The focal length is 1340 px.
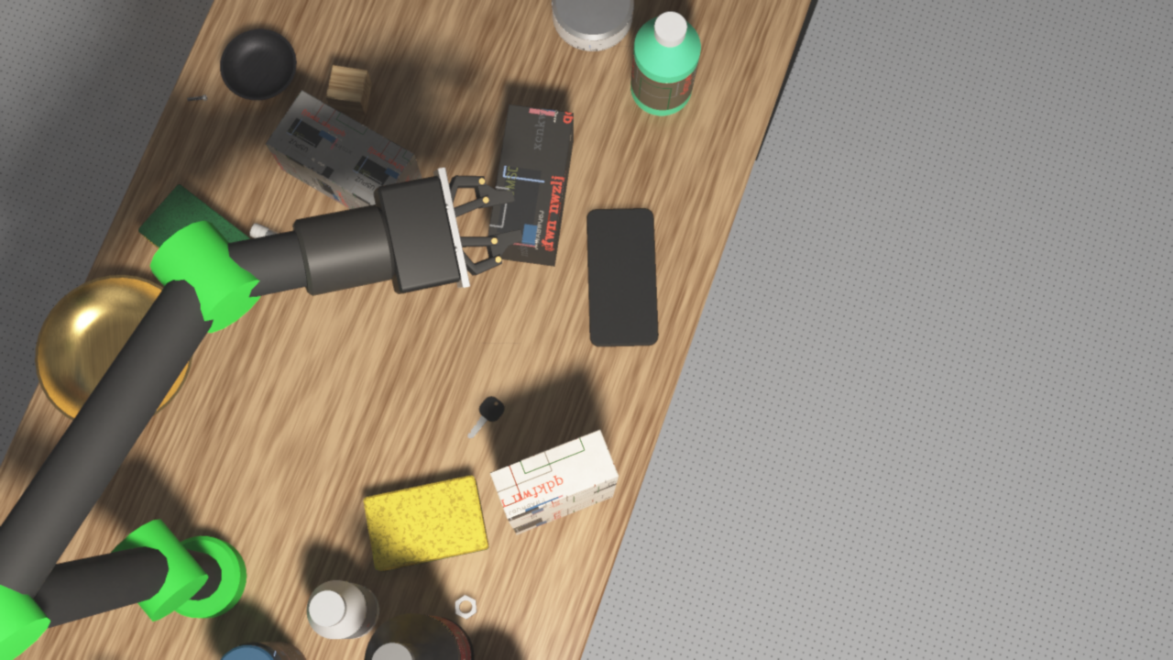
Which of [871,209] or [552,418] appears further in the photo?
[871,209]

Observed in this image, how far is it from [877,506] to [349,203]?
1.030 m

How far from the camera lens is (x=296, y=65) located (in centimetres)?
138.3

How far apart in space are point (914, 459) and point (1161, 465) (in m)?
0.376

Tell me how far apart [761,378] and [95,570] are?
1.239 meters

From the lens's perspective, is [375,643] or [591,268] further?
[591,268]

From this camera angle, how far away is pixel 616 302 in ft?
4.400

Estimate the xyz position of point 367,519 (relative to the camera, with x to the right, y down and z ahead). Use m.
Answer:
(-0.206, 0.179, 1.266)

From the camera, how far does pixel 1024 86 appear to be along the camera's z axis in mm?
2170

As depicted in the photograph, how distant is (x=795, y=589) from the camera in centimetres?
198.9

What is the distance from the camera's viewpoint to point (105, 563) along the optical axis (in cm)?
102.2

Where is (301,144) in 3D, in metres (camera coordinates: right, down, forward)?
(-0.277, -0.180, 1.304)

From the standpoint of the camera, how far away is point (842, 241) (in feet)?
6.920

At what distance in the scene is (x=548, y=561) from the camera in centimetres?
129.2

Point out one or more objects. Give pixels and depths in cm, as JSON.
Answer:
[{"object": "phone", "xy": [621, 278], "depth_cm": 134.7}]

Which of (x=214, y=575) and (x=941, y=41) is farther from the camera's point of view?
(x=941, y=41)

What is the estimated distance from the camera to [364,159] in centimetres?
130.1

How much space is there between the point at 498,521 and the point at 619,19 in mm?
525
